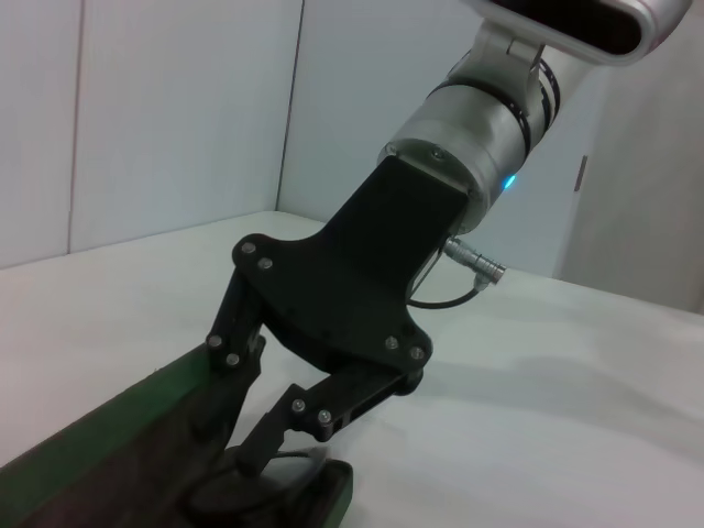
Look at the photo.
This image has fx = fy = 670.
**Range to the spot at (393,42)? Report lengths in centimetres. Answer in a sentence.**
The estimated depth of the spot at (393,42) from the camera is 84.6 cm.

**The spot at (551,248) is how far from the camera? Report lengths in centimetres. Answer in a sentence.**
The spot at (551,248) lies at roughly 83.3 cm from the camera.

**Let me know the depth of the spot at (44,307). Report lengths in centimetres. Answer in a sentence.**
In camera coordinates, the spot at (44,307) has a depth of 49.1 cm.

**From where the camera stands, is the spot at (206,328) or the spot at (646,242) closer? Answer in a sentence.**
In the depth comparison of the spot at (206,328) and the spot at (646,242), the closer one is the spot at (206,328).

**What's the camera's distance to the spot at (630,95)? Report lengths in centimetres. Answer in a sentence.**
Looking through the camera, the spot at (630,95) is about 163.3 cm away.

